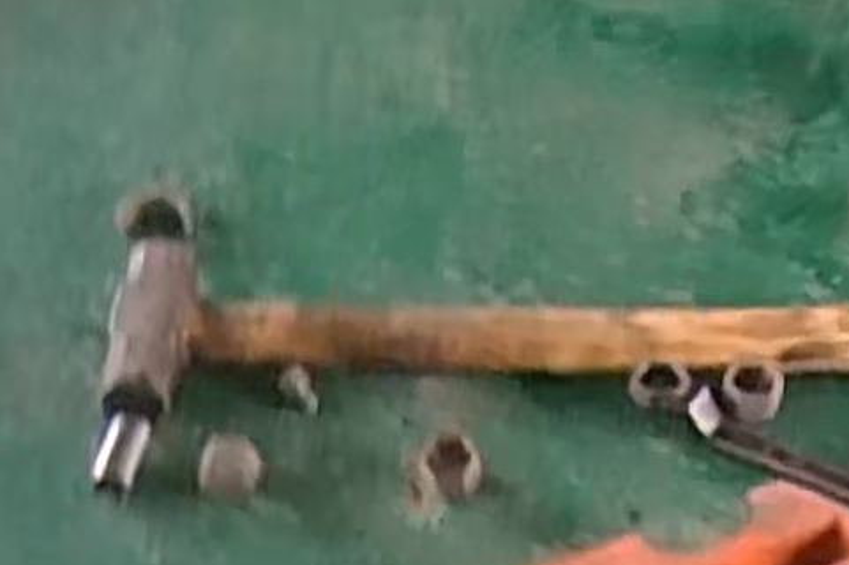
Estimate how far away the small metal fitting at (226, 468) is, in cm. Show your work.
Edges: (230, 433), (230, 502)
True span ≈ 3.2 cm
Span in pixels = 502 − 433 = 69 px
Focal length ≈ 1390 px
Distance from the camera = focal length × true span / span in pixels = 1390 × 3.2 / 69 = 64.5 cm
